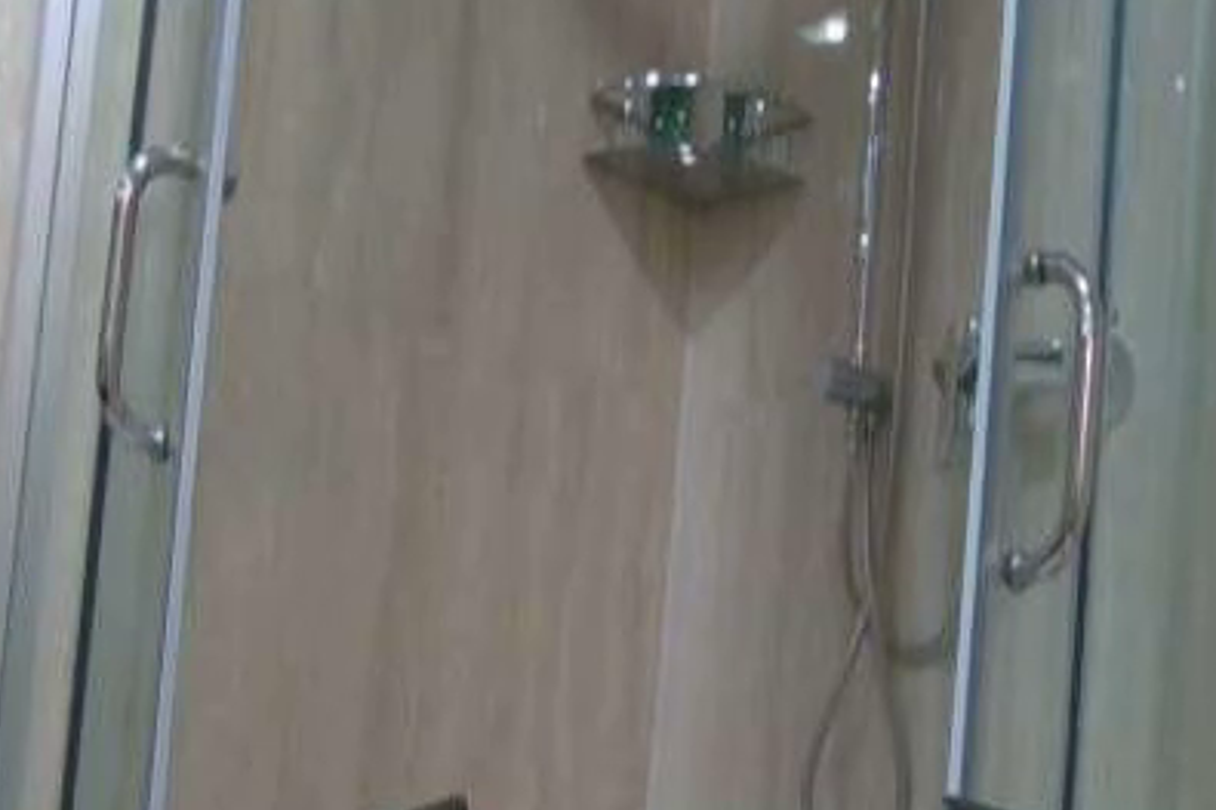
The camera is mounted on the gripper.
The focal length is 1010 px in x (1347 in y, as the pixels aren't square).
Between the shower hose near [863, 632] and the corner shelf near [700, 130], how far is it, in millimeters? 570 mm.
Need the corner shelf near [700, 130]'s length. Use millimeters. 274 mm.
